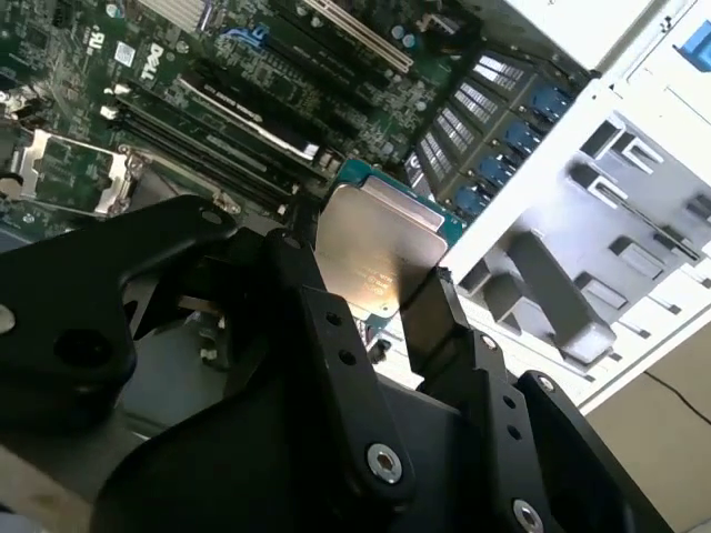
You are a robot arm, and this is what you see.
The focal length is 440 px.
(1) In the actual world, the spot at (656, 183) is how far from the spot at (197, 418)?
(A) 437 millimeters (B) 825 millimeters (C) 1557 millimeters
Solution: (A)
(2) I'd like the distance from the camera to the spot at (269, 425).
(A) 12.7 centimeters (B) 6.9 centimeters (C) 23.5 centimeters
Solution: (B)
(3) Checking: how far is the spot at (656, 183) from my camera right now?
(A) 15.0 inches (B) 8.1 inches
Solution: (A)
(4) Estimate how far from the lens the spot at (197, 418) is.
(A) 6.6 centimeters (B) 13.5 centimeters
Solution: (A)
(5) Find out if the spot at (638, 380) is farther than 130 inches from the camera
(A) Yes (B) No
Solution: (B)
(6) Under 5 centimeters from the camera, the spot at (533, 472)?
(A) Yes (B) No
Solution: (B)
